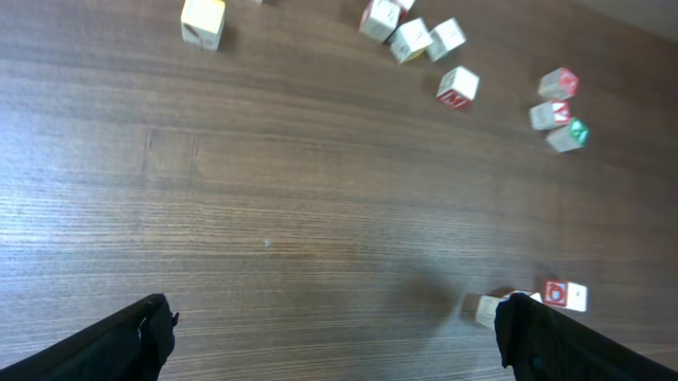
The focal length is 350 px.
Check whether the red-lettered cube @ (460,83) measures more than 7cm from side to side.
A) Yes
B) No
B
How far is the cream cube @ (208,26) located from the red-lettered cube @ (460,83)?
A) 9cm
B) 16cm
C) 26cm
C
